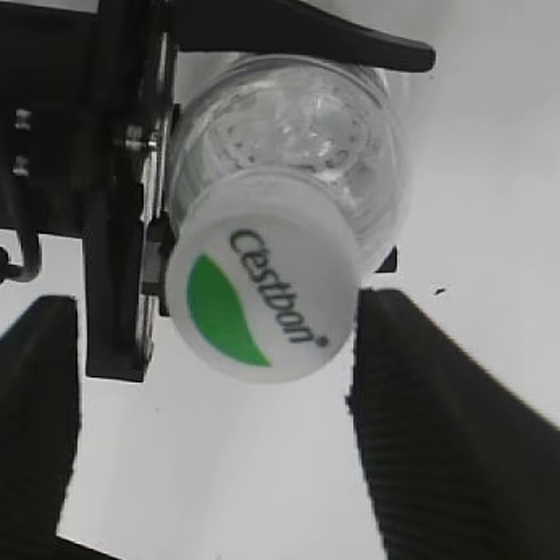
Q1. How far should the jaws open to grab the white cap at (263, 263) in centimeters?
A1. About 3.0 cm across.

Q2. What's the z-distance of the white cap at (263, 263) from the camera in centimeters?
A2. 12.1 cm.

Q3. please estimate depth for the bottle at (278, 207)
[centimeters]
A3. Estimated at 12.3 cm.

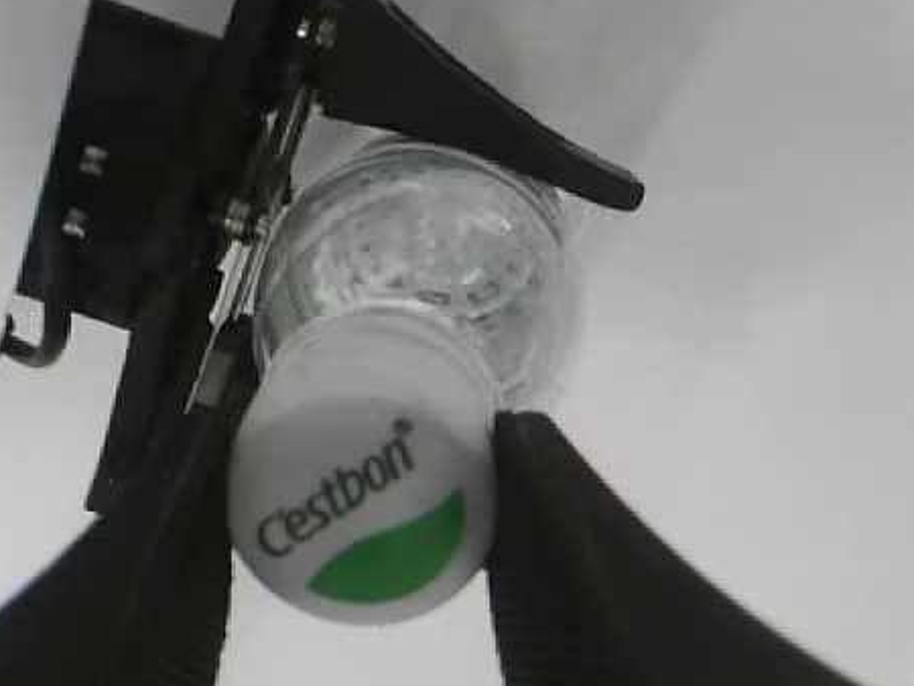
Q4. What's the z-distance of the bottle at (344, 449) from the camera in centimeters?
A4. 10.7 cm.

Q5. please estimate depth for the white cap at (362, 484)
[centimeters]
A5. Estimated at 10.7 cm.

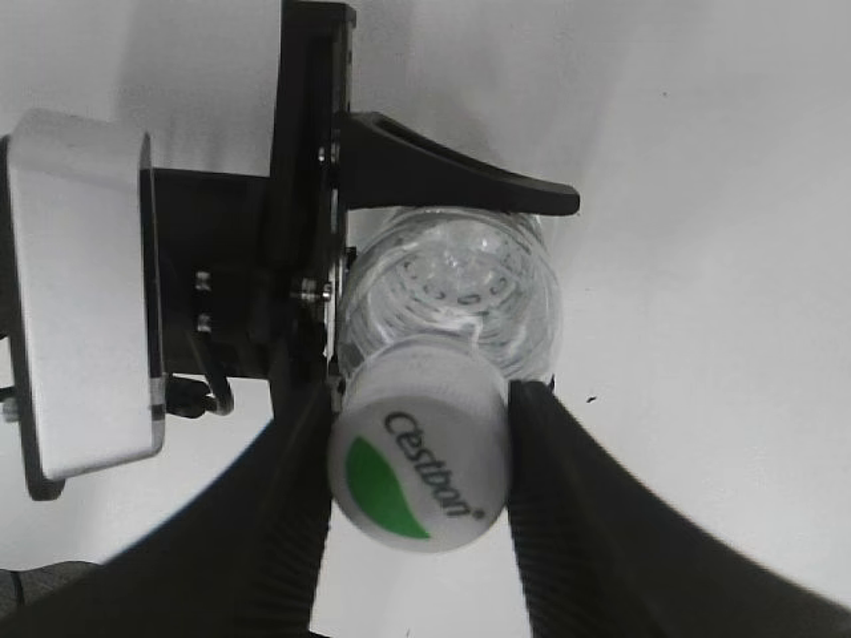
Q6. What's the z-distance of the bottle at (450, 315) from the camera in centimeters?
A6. 16.4 cm.

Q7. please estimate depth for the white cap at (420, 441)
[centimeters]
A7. Estimated at 10.4 cm.

